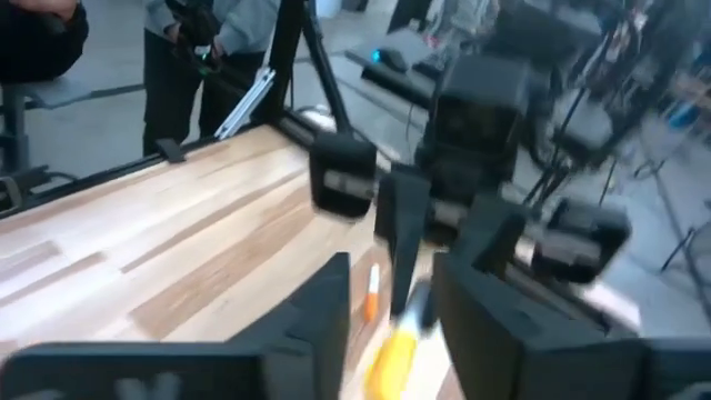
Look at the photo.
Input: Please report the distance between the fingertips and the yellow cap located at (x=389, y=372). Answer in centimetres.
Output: 4.6cm away.
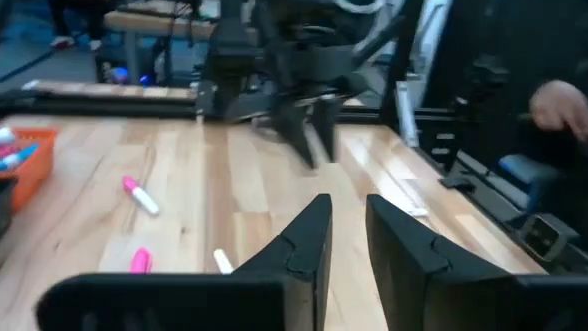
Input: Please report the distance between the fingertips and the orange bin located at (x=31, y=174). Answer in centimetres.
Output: 41.9cm away.
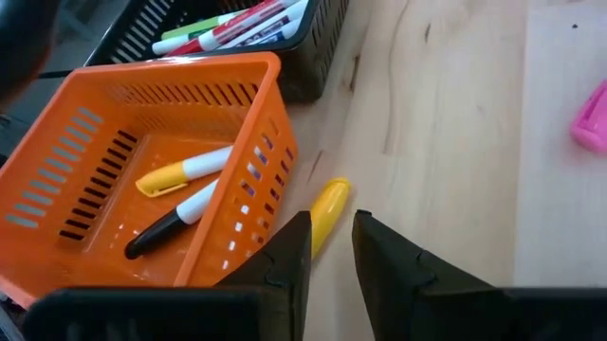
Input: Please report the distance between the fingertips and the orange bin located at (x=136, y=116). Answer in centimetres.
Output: 16.3cm away.
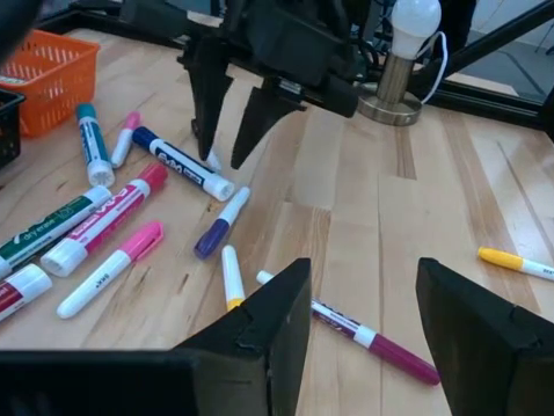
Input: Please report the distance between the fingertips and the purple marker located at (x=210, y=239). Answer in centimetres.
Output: 19.3cm away.
